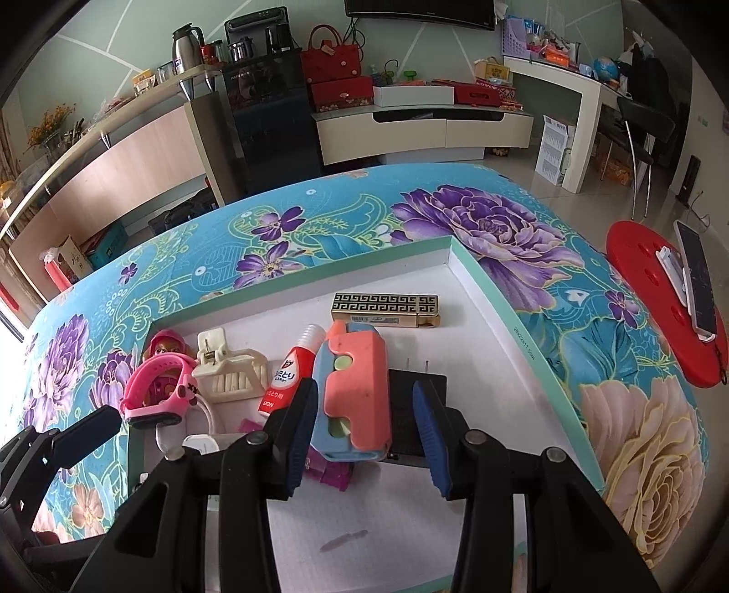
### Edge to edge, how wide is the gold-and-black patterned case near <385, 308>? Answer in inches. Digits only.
1.0

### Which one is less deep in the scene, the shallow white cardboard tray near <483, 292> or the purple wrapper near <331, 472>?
purple wrapper

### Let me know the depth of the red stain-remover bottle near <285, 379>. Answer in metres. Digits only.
0.171

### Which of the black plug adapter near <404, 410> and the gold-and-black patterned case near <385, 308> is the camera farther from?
gold-and-black patterned case

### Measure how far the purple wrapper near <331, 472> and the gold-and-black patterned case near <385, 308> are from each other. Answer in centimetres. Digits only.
12.1

